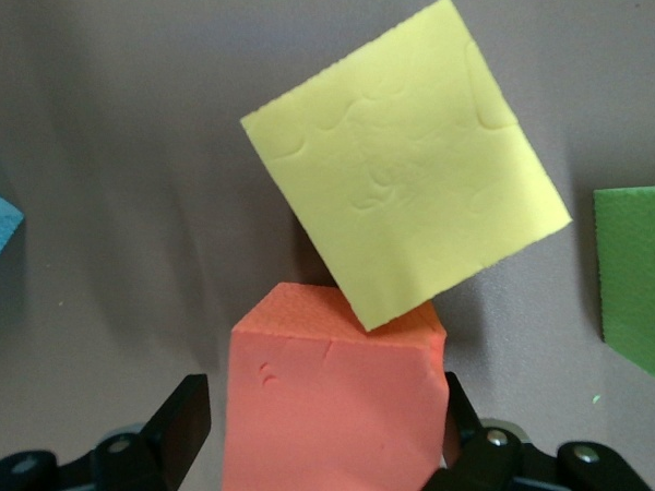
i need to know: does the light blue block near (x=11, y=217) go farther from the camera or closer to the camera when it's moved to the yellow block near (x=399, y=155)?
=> Closer.
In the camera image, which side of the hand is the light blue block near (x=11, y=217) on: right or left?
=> Left.
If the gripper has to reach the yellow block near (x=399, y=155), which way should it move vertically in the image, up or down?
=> Up.
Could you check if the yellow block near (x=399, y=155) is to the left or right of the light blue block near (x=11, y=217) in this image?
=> Right.
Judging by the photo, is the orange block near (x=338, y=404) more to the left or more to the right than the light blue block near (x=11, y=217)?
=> Right.
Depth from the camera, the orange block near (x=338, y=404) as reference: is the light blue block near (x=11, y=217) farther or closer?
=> Farther.
